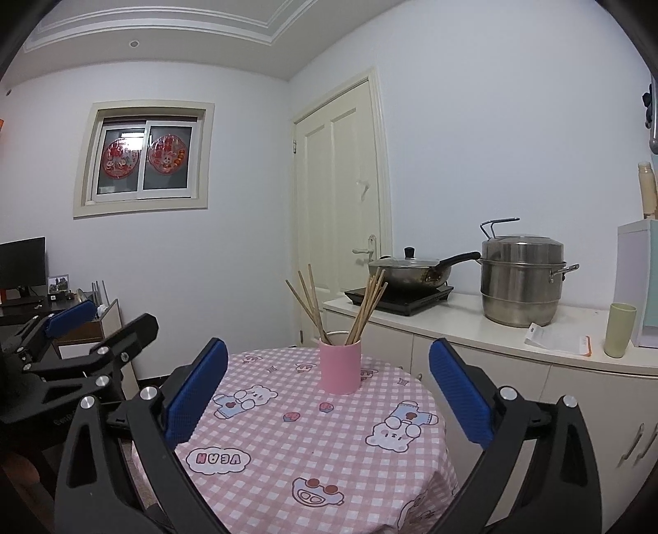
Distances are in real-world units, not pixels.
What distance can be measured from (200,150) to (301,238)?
1038 millimetres

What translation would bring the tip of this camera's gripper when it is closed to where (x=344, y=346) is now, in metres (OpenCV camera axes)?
(0.029, 0.105, 0.312)

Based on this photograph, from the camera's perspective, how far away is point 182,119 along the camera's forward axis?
1.489m

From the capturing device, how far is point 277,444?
0.308m

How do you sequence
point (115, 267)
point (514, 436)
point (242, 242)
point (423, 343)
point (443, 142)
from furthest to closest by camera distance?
point (242, 242) > point (115, 267) > point (443, 142) > point (423, 343) > point (514, 436)

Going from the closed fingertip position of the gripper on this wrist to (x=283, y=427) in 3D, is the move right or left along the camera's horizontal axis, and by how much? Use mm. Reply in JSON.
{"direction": "left", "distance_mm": 73}

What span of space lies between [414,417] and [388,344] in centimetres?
35.4

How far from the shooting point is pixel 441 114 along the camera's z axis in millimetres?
936

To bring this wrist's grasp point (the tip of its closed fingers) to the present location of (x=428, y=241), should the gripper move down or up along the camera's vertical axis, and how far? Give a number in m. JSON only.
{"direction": "up", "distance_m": 0.157}

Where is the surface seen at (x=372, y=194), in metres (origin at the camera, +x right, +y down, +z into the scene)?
(0.242, -0.402, 1.332)

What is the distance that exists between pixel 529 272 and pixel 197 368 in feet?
2.305

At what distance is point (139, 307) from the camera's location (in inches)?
53.12

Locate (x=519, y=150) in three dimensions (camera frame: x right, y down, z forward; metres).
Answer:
(0.740, -0.455, 0.698)

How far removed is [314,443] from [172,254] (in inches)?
63.35

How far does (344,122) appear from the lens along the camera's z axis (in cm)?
144.1

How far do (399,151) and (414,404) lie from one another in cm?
115.2

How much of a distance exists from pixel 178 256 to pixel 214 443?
60.26 inches

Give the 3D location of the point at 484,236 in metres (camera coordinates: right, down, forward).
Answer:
(0.629, -0.126, 0.882)

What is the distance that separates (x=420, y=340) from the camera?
619 mm

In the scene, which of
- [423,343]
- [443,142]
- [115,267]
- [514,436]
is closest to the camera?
[514,436]

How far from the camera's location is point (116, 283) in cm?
124.5

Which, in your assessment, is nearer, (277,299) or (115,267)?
(115,267)

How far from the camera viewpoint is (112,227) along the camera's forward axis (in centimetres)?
121.0

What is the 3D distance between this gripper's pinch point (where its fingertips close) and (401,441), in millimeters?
299

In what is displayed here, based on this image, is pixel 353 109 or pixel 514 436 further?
pixel 353 109

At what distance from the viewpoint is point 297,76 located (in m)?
1.804

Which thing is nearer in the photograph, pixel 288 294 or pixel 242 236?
pixel 242 236
